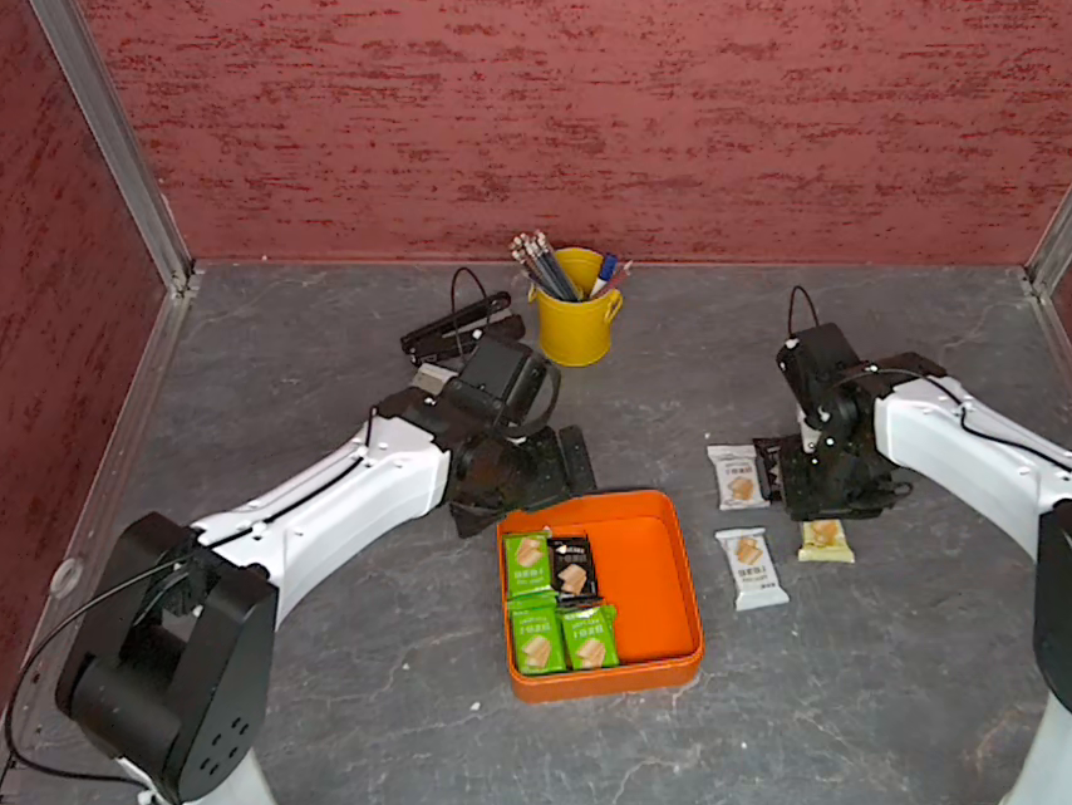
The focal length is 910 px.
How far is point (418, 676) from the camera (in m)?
0.886
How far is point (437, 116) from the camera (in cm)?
108.5
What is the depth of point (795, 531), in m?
0.935
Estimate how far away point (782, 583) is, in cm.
93.7
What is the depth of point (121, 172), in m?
1.113
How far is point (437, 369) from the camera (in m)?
1.096
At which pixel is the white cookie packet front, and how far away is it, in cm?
(747, 561), 94.8 cm
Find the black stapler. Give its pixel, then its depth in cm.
(483, 324), 114.0 cm
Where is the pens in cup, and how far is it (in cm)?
(536, 258), 101.9 cm
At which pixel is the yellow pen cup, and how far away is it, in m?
(575, 328), 1.093 m
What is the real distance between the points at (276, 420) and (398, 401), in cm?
46.7
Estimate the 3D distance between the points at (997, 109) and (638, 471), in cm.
60.5
